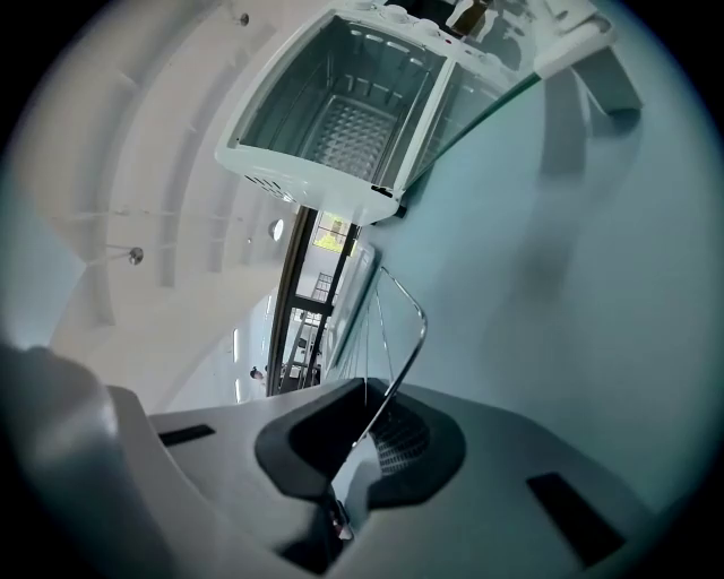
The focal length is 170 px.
Input: How far away from the viewer does the spot at pixel 232,230 sit in meters? Answer in JSON.
Output: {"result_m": 3.294}
Input: Is the camera more than 0.4 meters away from the spot at pixel 309,170? Answer in JSON.
Output: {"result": false}
Input: The spot at pixel 370,219 — depth in meters? Answer in JSON.
Output: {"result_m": 0.305}
Input: Tell me how far into the scene the spot at pixel 226,238 sits, measured from the camera. In meters, please. Answer in JSON.
Output: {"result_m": 3.229}
